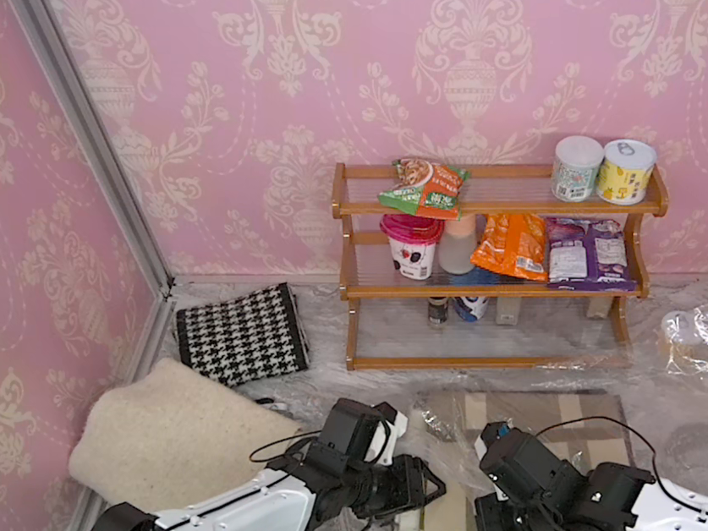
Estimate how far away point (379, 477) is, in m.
0.781
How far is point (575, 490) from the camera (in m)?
0.634
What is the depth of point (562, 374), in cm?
107.0
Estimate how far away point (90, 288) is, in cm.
102.7
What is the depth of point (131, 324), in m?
1.170
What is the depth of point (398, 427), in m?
0.857
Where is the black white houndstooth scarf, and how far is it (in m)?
(253, 336), 1.085 m
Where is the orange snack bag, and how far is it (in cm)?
(511, 243), 102.2 cm
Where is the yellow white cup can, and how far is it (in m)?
(617, 185), 0.902 m
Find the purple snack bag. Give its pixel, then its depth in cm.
(587, 253), 101.5 cm
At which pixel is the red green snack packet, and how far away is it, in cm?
(425, 187), 89.1 cm
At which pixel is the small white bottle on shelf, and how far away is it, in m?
(458, 238), 0.980 m
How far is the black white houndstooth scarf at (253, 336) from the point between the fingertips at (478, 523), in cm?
51.5
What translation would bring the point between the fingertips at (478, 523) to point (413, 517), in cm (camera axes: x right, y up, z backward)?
-8.7, -1.0, -6.3
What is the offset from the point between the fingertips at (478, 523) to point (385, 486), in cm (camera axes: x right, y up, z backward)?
-11.9, 5.8, 3.8
